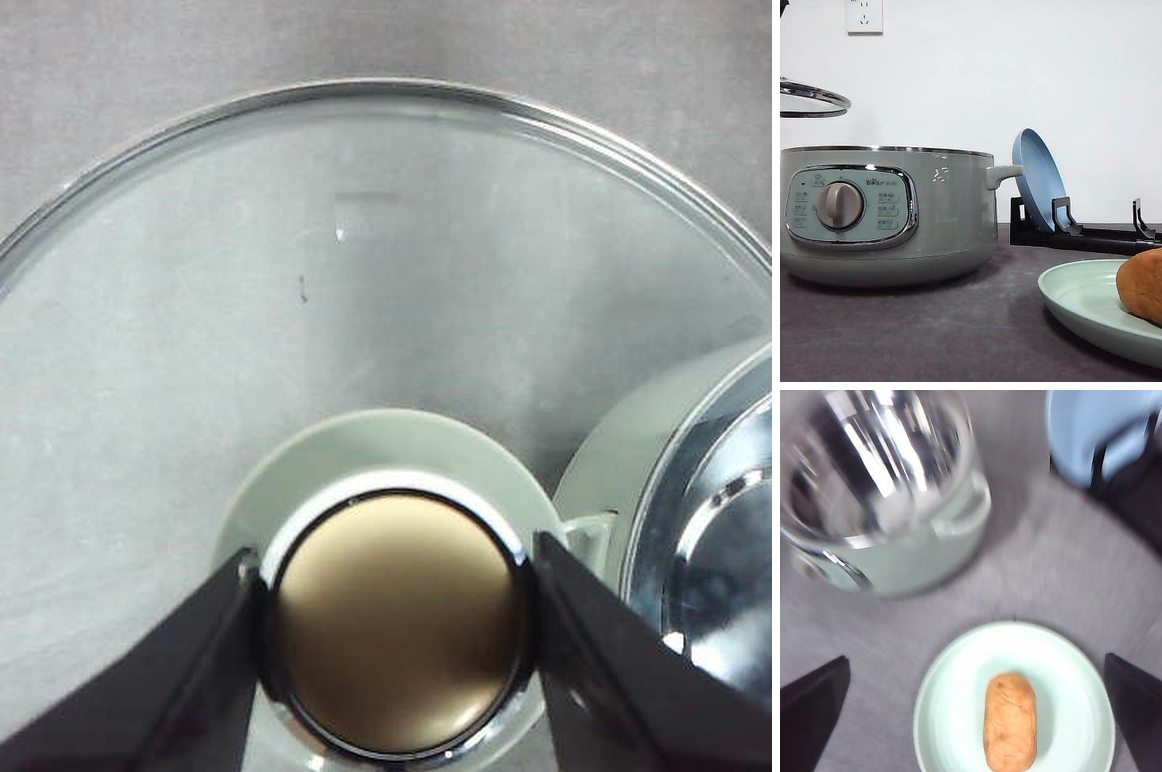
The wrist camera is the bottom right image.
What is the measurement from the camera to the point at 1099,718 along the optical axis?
0.360 metres

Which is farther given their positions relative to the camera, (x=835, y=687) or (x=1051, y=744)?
(x=1051, y=744)

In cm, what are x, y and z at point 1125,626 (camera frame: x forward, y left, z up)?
(41.0, -17.6, -5.2)

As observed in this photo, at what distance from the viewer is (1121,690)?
0.103 meters

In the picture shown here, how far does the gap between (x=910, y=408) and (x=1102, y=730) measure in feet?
1.383

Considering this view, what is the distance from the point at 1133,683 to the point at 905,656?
1.196 ft

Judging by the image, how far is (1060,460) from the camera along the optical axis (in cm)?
43.3

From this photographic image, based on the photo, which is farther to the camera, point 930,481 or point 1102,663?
point 930,481

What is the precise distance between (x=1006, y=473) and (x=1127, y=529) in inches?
7.51

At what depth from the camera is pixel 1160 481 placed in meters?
0.475

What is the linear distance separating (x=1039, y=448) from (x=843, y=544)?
341 mm

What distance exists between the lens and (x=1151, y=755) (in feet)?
0.286

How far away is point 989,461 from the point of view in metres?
0.552

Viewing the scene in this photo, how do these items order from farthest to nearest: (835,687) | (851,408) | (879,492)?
(879,492), (851,408), (835,687)

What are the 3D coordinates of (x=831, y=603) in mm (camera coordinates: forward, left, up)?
(485, 185, -30)

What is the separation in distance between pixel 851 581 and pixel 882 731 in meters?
0.170

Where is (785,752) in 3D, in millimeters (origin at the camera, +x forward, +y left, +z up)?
(81, 41, -38)

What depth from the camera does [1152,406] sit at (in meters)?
0.469

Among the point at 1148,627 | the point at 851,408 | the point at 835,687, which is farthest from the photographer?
the point at 851,408

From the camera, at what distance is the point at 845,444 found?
0.459 meters

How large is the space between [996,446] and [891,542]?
294 mm

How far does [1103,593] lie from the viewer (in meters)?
0.431

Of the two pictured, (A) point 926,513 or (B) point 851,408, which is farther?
(B) point 851,408
